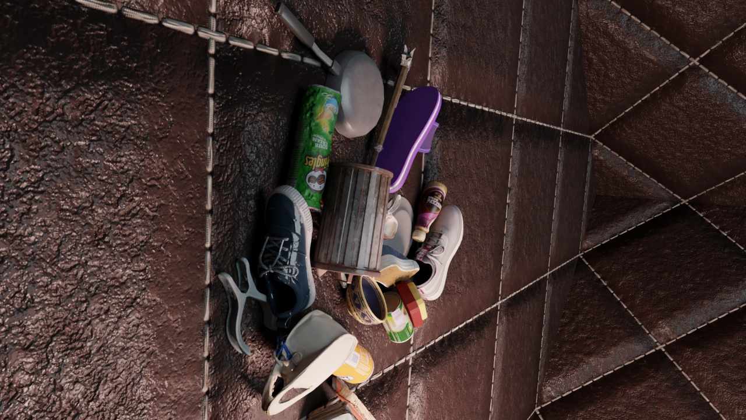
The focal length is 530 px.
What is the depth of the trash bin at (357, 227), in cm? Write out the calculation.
Opposite edges: (359, 163), (345, 273)
Actual size parallel to the image plane ≈ 20.5 cm
Size in pixels = √((359 − 345)² + (273 − 163)²) = 111 px
Distance = focal length × actual size ÷ size in pixels = 530 × 20.5 ÷ 111 = 97.9 cm
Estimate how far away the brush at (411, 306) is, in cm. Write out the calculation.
Opposite edges: (402, 281), (422, 325)
Actual size parallel to the image plane ≈ 11.7 cm
Size in pixels = √((422 − 402)² + (325 − 281)²) = 48 px
Distance = focal length × actual size ÷ size in pixels = 530 × 11.7 ÷ 48 = 129.2 cm
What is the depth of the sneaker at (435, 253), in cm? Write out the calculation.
Opposite edges: (455, 205), (421, 296)
Actual size parallel to the image plane ≈ 25.5 cm
Size in pixels = √((455 − 421)² + (296 − 205)²) = 97 px
Distance = focal length × actual size ÷ size in pixels = 530 × 25.5 ÷ 97 = 139.3 cm
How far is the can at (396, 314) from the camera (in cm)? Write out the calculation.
Opposite edges: (384, 292), (405, 342)
Actual size parallel to the image plane ≈ 13.0 cm
Size in pixels = √((405 − 384)² + (342 − 292)²) = 54 px
Distance = focal length × actual size ÷ size in pixels = 530 × 13.0 ÷ 54 = 127.6 cm
